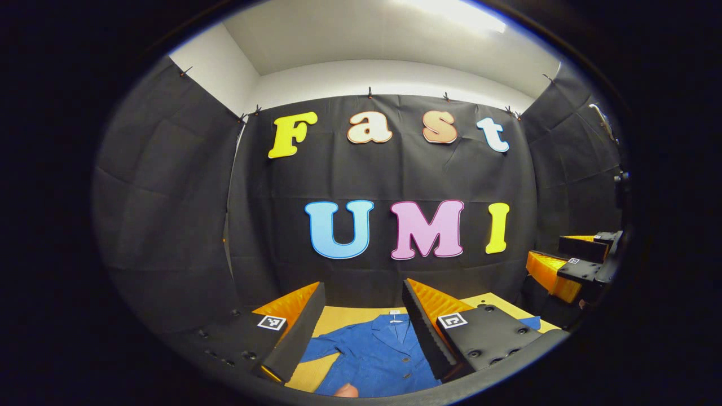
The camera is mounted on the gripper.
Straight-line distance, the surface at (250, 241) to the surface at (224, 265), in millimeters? 246 mm
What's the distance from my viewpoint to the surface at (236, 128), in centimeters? 89 cm
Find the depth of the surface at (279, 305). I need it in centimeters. 9 cm
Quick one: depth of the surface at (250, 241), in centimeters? 86 cm
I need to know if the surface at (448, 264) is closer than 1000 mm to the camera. Yep
